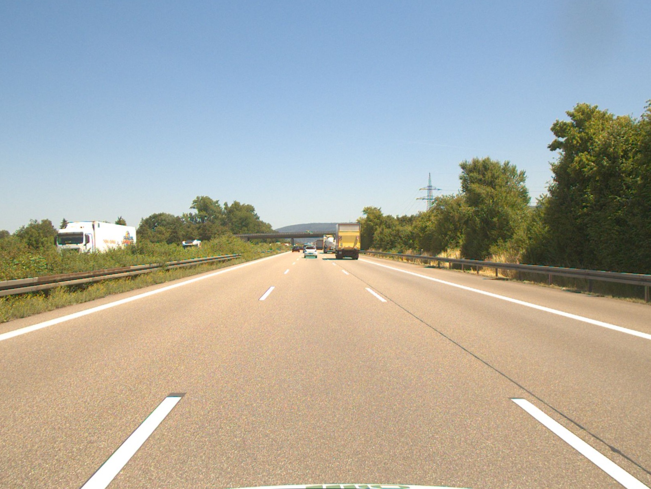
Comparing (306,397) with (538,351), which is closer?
(306,397)

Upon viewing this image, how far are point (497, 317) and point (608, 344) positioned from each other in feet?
13.4

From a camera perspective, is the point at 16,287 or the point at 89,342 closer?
the point at 89,342

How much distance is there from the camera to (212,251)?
4970 centimetres

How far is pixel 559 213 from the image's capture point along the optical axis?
108 ft

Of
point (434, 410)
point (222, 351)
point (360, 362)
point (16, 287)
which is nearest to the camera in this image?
point (434, 410)

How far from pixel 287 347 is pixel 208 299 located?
9.16 metres

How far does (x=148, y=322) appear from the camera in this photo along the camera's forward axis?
13.1 m

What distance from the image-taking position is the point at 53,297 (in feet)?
54.0

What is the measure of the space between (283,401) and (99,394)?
191 cm

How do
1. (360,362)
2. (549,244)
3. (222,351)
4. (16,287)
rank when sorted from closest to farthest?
(360,362) → (222,351) → (16,287) → (549,244)

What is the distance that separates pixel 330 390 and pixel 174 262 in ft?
81.5

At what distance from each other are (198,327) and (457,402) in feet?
22.2

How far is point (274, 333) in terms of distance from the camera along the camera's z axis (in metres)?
11.5

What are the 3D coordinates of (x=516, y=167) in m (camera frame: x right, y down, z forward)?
(14.14, -5.41, 48.56)

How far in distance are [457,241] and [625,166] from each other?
1471 inches

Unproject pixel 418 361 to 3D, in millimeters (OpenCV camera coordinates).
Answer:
(1255, 1502, 8853)

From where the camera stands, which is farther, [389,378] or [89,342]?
[89,342]

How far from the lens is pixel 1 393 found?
6.82 m

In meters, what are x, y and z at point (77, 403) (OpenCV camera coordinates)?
(-2.40, 1.47, 6.37)

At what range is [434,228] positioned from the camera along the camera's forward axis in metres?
70.7

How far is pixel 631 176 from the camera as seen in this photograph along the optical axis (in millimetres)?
26998

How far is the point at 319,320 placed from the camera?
1363 centimetres
